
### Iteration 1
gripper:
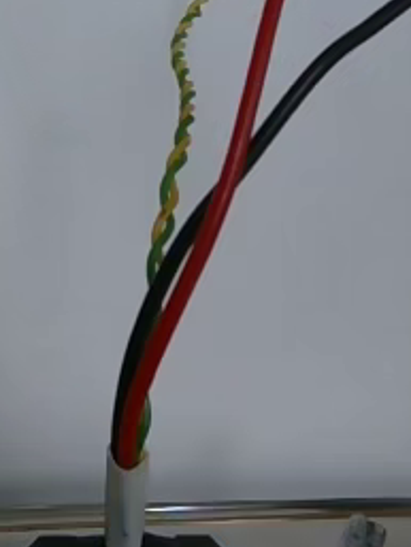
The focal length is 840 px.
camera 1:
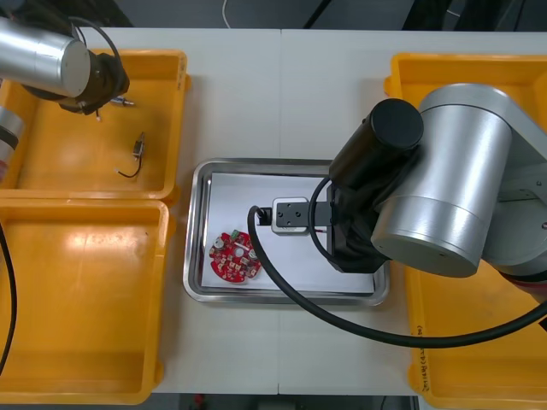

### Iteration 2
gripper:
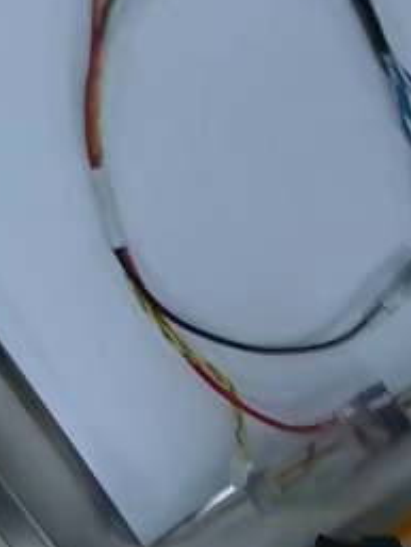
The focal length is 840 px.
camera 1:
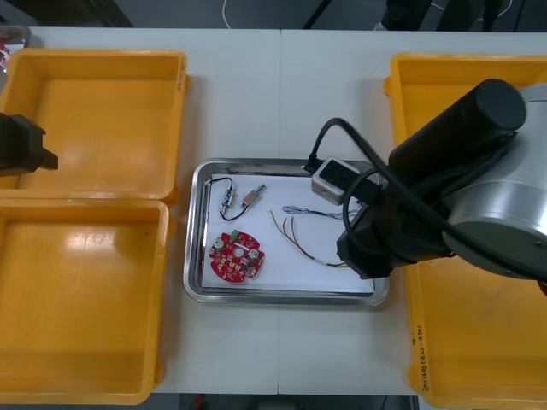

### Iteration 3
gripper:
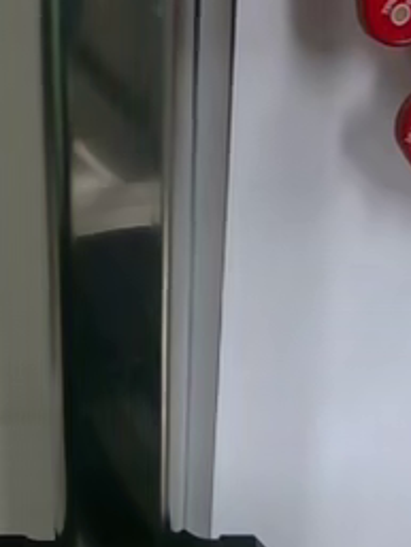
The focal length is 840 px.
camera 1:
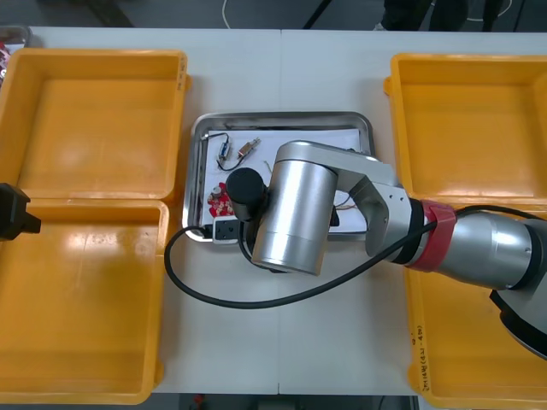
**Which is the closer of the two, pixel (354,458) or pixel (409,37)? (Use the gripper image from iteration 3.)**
pixel (409,37)

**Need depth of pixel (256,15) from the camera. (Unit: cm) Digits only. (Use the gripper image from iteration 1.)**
20.9

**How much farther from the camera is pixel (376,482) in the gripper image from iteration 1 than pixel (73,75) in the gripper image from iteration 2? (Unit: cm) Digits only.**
3.8

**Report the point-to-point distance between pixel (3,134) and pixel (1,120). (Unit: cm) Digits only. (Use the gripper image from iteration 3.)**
0.2

